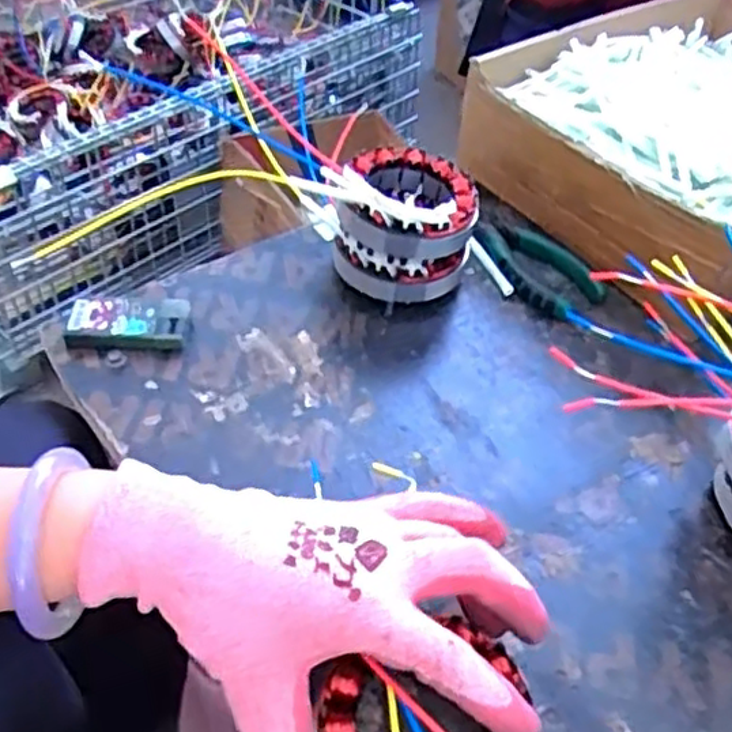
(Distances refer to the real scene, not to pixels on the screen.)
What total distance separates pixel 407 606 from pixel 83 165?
2.909ft

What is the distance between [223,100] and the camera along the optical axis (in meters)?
1.12

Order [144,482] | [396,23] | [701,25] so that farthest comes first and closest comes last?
[396,23] > [701,25] > [144,482]

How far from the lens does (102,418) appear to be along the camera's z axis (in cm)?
46.1

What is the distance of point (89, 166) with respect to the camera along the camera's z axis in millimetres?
1055

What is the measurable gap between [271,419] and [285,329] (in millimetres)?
72

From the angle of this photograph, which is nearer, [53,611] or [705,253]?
[53,611]

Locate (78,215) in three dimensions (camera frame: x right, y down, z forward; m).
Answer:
(-0.367, -0.194, 1.077)

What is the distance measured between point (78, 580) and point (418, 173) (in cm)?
32.7

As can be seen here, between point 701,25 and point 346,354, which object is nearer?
point 346,354

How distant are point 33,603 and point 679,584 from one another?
0.29 meters

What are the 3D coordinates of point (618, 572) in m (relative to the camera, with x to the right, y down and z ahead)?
(0.127, 0.103, 0.417)

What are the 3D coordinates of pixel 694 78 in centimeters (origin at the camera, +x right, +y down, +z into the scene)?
(25.0, -21.9, 60.7)

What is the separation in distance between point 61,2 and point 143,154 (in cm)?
61.1

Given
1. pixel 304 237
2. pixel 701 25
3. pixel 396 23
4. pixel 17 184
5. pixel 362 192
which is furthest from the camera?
pixel 396 23

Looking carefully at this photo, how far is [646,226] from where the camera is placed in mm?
509

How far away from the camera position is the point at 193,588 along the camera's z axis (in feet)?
1.00

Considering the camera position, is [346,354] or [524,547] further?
[346,354]

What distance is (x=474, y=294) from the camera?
548 millimetres

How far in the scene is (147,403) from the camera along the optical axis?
0.47 metres

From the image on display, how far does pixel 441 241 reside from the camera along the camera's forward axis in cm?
49.1

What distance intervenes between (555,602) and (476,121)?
358mm

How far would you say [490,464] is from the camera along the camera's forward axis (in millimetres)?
452
